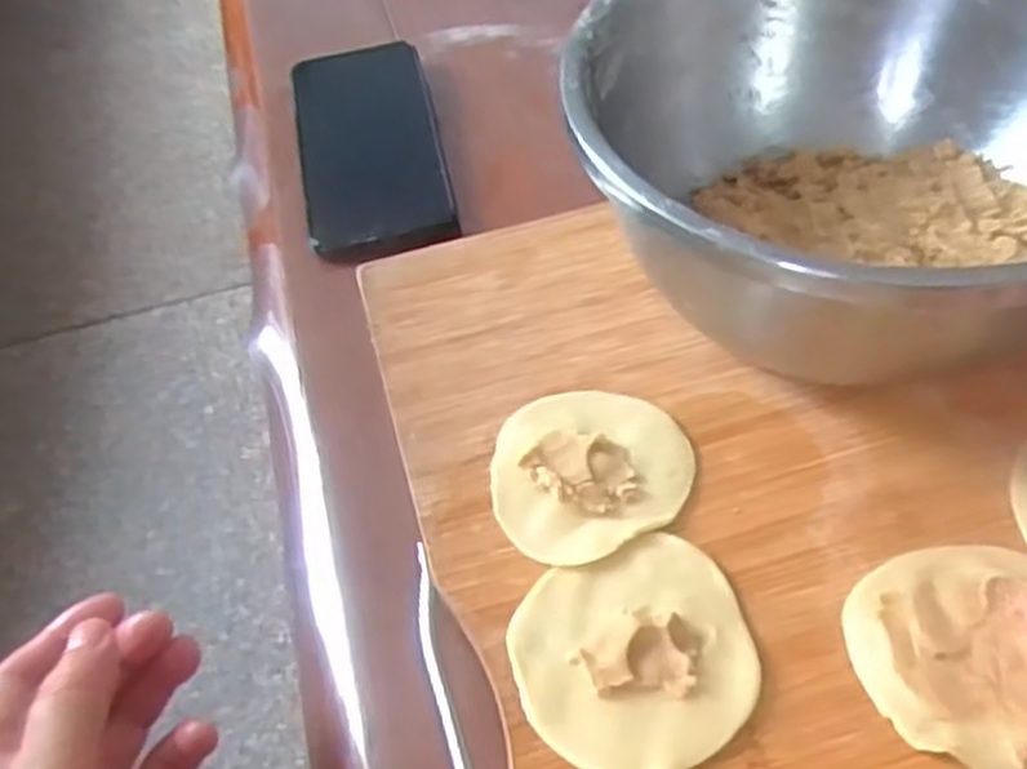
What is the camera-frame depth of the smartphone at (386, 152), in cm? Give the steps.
Edges: (348, 51), (390, 254)
True span parallel to the image plane ≈ 11.3 cm
Apparent span = √((390 - 348)² + (254 - 51)²) = 207 px
Focal length ≈ 970 px
Depth = focal length · true span / apparent span = 970 · 11.3 / 207 = 53.0 cm
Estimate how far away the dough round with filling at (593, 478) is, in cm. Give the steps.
Edges: (489, 478), (695, 478)
True span parallel to the image plane ≈ 7.8 cm
Apparent span = 695 - 489 = 206 px
Depth = focal length · true span / apparent span = 970 · 7.8 / 206 = 36.7 cm
